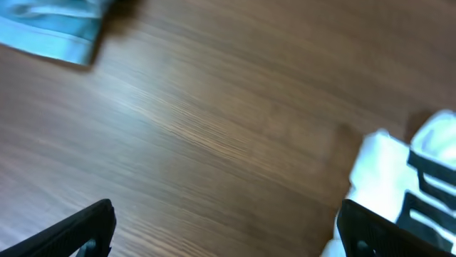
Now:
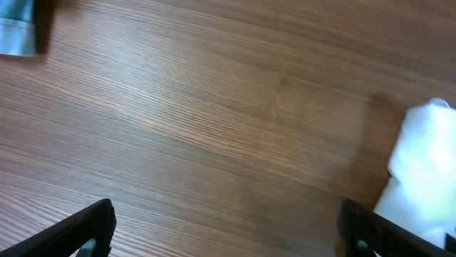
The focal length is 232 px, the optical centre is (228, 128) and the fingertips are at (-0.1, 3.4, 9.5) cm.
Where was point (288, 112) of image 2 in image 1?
[277, 131]
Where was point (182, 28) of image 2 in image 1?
[203, 59]
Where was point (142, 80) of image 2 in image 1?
[167, 93]
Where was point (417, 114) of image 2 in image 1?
[369, 140]
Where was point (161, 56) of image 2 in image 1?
[184, 77]
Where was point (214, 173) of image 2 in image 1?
[216, 173]
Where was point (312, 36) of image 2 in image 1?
[298, 78]
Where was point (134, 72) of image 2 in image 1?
[162, 87]
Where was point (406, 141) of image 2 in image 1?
[362, 160]
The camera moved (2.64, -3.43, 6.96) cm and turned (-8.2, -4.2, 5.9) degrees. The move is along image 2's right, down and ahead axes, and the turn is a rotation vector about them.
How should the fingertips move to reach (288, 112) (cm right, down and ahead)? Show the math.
Match in image 1: (277, 131)
Lens distortion: small
With the camera's turn undone = (277, 131) rotated by (8.2, 4.2, -5.9) degrees = (294, 91)
Parallax in y = 91 - 112 = -21 px
Pixels from centre = 91 - 128 = -37 px
Depth = (focal length * move down - pixels from centre * move ahead) / parallax = (232 * (-3.43) - (-37) * 6.96) / (-21) = (-795.76 - (-257.52)) / (-21) = -538.24 / (-21) = 25.6 cm
Right of the camera = (x - centre x) * depth / focal length = (288 - 228) * 25.6 / 232 = 6.6 cm
Down from the camera = (y - centre y) * depth / focal length = (112 - 128) * 25.6 / 232 = -1.8 cm
Offset = (right, down, depth) - fingertips = (6.6, -1.8, 25.6) - (-0.1, 3.4, 9.5) = (6.7, -5.2, 16.1) cm
If I closed now, would that point be between the fingertips? no
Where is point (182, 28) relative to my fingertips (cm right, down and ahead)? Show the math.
Match in image 1: (203, 59)
Lens distortion: small
With the camera's turn undone = (203, 59) rotated by (8.2, 4.2, -5.9) degrees = (210, 24)
Parallax in x = 210 - 182 = 28 px
Pixels from centre = 210 - 228 = -18 px
Depth = (focal length * move right - pixels from centre * move ahead) / parallax = (232 * 2.64 - (-18) * 6.96) / 28 = (612.48 - (-125.28)) / 28 = 737.76 / 28 = 26.3 cm
Right of the camera: about -5.3 cm
Down from the camera: about -11.5 cm
Offset = (right, down, depth) - fingertips = (-5.3, -11.5, 26.3) - (-0.1, 3.4, 9.5) = (-5.2, -14.9, 16.8) cm
If I closed now, would that point be between the fingertips? no
